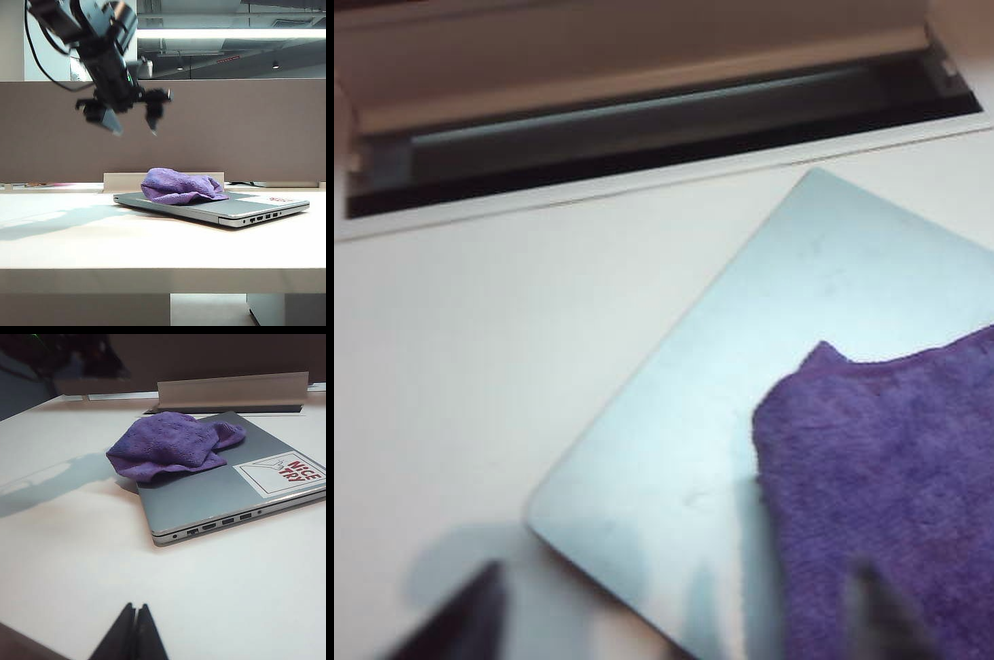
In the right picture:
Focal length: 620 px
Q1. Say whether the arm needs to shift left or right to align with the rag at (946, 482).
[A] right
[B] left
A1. A

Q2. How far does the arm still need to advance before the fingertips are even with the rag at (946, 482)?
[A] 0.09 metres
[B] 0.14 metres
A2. A

